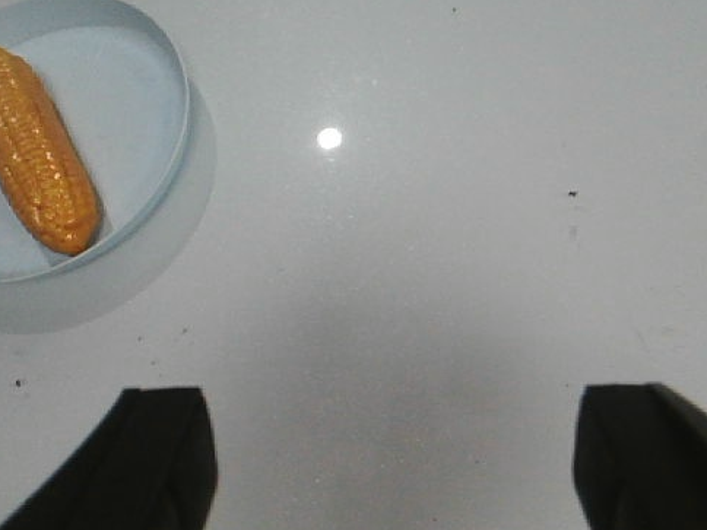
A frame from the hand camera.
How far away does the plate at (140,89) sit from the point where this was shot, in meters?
Approximately 0.424 m.
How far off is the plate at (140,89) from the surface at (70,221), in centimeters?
roughly 9.8 cm
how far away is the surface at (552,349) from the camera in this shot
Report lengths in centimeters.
Approximately 33.0 cm.
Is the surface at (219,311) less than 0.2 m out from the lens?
no
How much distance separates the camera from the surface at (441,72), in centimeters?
Maybe 39.2 cm.
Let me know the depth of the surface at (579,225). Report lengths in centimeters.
That's 34.8 cm.
